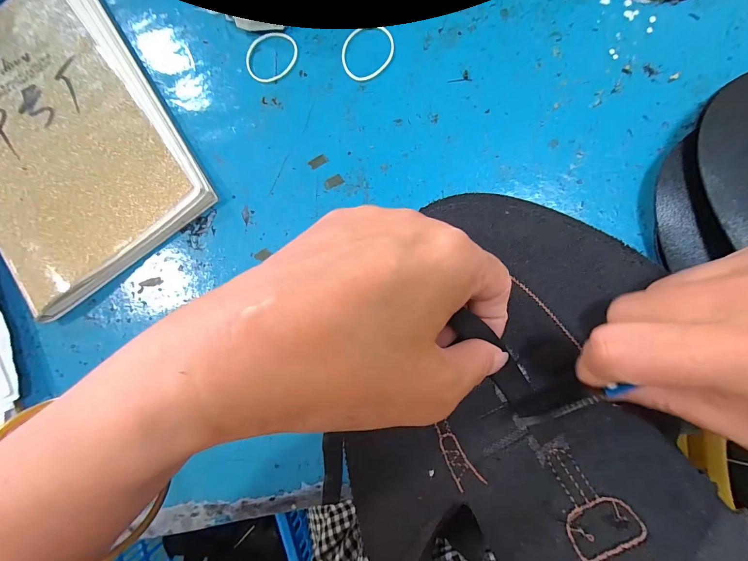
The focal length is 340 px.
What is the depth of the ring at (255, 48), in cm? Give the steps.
Edge pixels: (245, 57), (298, 57)
Physical size ≈ 4.2 cm
Size in the image = 298 − 245 = 53 px
Distance from the camera = focal length × physical size / size in the image = 340 × 4.2 / 53 = 26.9 cm
